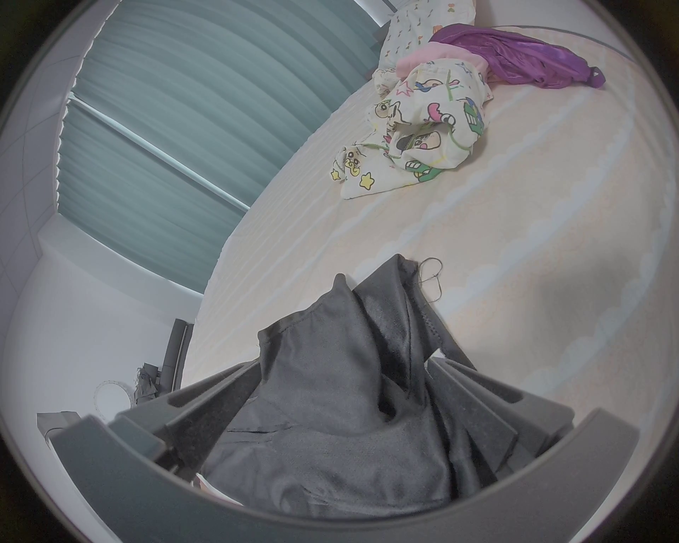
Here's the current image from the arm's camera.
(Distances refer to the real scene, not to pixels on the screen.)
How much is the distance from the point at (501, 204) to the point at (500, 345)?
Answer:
Looks like 0.107 m.
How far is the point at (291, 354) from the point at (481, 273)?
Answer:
About 0.193 m, straight-line.
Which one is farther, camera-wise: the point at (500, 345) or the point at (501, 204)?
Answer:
That would be the point at (501, 204).
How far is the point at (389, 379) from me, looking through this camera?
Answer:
I'd estimate 0.106 m.
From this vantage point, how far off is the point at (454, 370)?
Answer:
That's 0.068 m.
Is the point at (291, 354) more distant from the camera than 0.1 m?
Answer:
yes
